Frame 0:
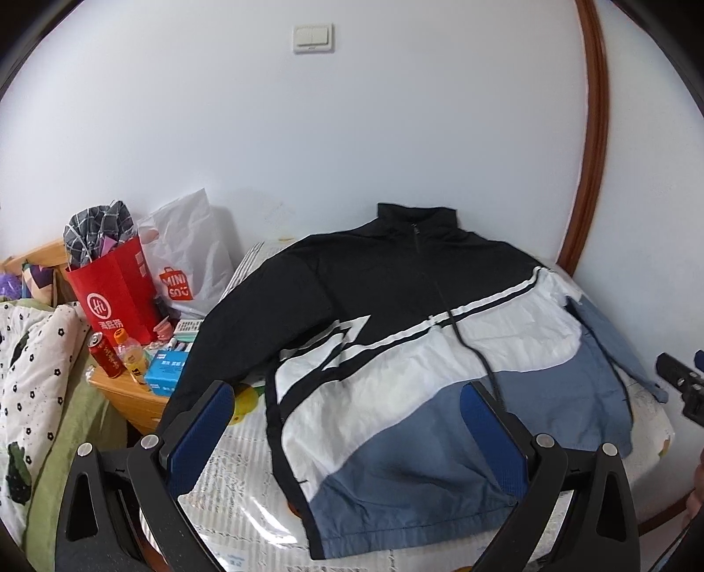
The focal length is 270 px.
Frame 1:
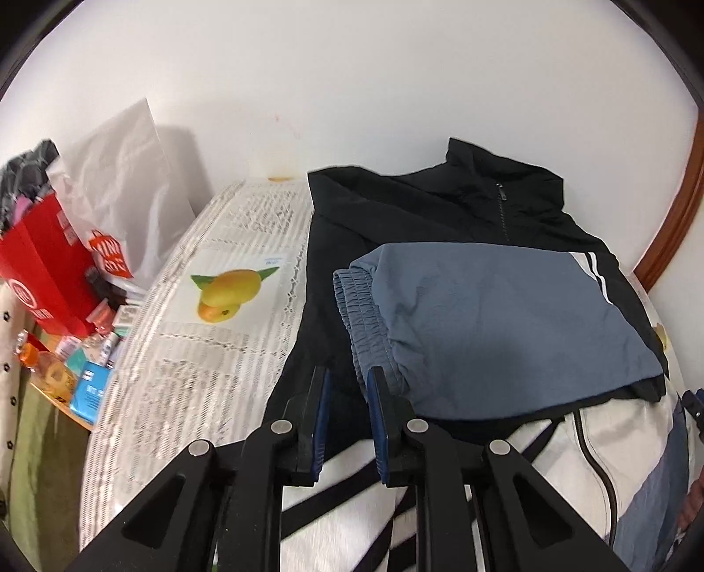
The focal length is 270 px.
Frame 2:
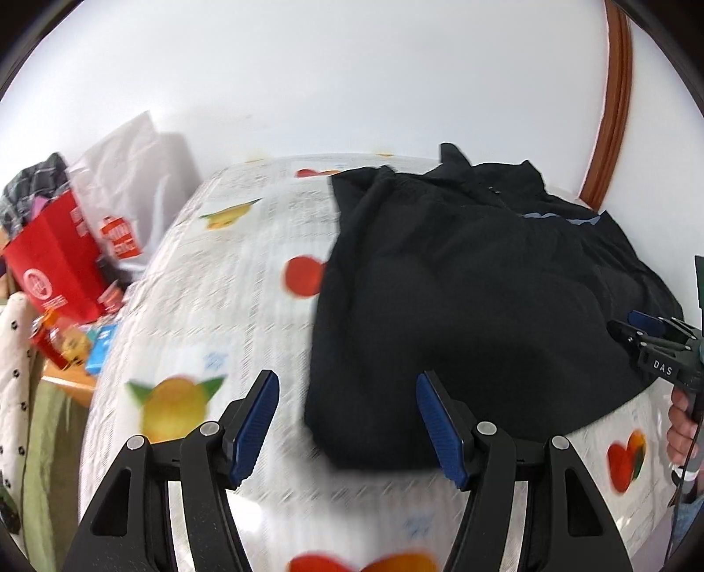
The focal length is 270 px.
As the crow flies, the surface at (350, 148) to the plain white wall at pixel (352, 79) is 14.0 centimeters.
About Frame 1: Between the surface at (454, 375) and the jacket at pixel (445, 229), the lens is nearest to the surface at (454, 375).
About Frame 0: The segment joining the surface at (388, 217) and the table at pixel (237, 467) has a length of 56.6 centimeters.
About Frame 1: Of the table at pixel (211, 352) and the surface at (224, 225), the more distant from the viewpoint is the surface at (224, 225).
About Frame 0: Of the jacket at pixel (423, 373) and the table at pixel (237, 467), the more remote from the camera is the jacket.
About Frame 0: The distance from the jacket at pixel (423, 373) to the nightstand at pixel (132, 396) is 62.7 centimeters.
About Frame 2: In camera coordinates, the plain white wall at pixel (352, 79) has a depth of 34.9 centimeters.
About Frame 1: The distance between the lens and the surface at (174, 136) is 29.4 centimeters.
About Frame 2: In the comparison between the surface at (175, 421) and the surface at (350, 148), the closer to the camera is the surface at (175, 421).
